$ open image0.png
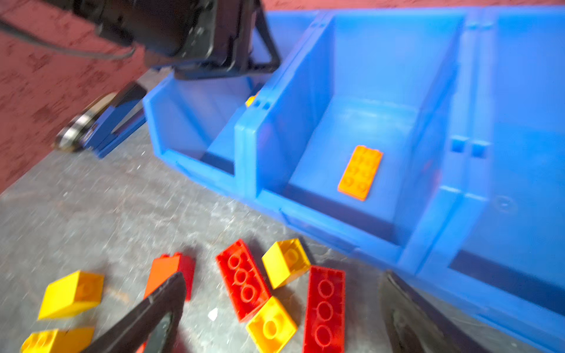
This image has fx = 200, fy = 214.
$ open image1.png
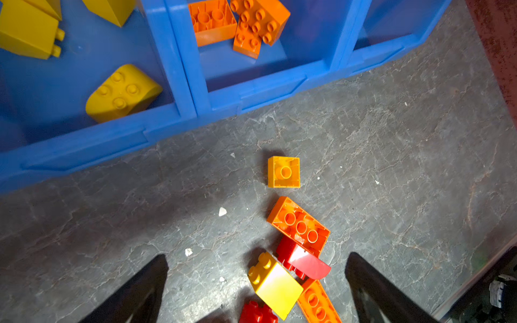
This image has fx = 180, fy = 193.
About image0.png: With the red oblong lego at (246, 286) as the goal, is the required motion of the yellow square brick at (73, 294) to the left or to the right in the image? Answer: right
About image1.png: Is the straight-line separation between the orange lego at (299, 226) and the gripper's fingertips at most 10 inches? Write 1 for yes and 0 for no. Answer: 1
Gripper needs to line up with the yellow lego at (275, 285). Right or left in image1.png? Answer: right
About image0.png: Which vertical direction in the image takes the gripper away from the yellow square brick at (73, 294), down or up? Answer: up
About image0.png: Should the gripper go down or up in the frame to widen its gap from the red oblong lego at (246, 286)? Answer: up
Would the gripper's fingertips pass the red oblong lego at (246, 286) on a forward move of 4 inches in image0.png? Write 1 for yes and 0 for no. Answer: 1
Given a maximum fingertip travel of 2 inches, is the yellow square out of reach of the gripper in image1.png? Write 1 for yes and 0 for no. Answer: 1
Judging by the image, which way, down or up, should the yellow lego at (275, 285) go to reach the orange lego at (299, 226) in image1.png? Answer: up
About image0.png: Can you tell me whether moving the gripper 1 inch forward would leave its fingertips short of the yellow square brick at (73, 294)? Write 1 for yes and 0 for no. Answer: 1
